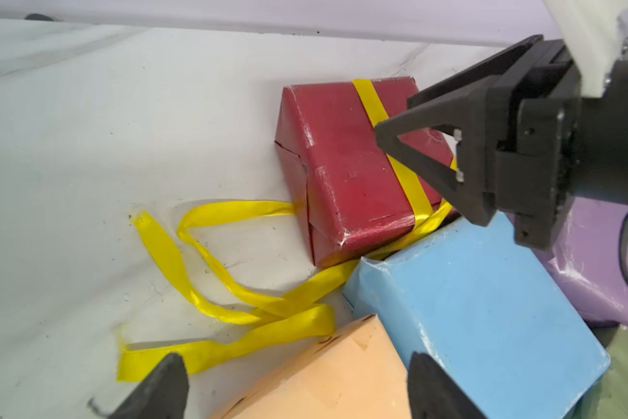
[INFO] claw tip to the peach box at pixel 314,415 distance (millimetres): 118
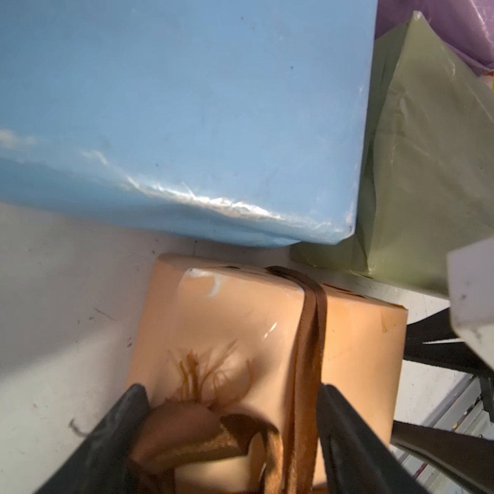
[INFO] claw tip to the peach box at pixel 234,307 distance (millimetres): 32
